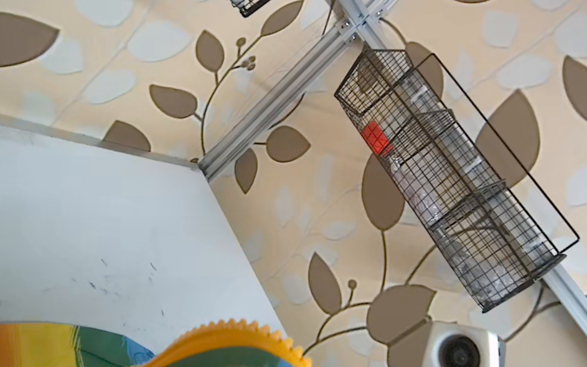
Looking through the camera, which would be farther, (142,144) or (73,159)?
(142,144)

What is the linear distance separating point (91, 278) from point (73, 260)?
0.092 feet

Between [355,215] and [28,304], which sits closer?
[28,304]

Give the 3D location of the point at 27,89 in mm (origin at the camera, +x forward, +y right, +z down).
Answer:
(559, -334, -108)

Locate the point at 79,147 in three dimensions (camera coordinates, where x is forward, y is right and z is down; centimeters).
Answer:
(61.2, -29.8, -4.5)

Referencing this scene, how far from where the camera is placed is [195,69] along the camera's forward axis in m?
0.686

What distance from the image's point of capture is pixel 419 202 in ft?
1.874

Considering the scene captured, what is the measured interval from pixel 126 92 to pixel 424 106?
0.461 metres

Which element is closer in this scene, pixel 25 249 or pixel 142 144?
pixel 25 249

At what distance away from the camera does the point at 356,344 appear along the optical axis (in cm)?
72.2

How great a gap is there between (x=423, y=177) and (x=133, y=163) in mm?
454

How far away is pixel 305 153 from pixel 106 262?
1.369 ft

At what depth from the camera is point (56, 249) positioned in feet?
1.563

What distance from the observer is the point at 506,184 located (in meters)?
0.597

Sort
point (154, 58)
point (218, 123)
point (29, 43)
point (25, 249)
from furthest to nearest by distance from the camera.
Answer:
point (218, 123) → point (154, 58) → point (29, 43) → point (25, 249)

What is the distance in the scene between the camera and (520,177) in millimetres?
619

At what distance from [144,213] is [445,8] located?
583 mm

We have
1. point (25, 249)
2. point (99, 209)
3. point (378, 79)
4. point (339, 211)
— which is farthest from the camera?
point (339, 211)

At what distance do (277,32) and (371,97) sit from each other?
7.41 inches

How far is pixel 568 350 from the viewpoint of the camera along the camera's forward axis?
22.32 inches

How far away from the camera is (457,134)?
2.104 feet

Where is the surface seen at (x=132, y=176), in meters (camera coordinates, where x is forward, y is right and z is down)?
(0.660, -0.244, -0.007)

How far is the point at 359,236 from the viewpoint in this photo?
745 mm
